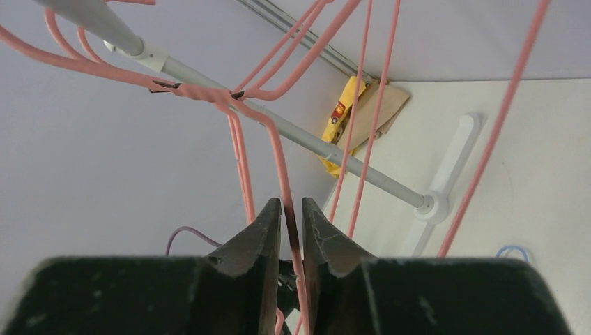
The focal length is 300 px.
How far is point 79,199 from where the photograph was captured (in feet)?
2.26

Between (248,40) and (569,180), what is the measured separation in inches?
26.60

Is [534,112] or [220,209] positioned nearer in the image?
[534,112]

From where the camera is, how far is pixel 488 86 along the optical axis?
559 mm

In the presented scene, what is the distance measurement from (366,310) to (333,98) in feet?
2.84

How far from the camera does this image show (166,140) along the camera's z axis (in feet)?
2.38

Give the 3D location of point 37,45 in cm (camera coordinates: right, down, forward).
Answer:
(-51.1, -24.5, 59.6)

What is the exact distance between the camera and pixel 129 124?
68.9 cm

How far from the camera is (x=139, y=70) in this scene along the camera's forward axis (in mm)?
671

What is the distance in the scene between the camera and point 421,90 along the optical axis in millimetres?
709

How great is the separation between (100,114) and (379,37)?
0.63m

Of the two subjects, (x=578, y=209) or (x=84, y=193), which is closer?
(x=578, y=209)

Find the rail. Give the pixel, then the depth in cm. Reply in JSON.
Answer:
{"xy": [314, 145], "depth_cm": 42.8}

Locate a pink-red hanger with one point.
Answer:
(279, 158)

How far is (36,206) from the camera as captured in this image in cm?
65.9

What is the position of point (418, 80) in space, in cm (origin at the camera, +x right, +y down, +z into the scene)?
(30.1, -21.2, 72.4)

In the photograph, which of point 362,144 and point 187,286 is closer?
point 187,286

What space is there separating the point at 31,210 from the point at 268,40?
0.67 metres

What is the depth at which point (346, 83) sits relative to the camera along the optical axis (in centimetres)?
80.0
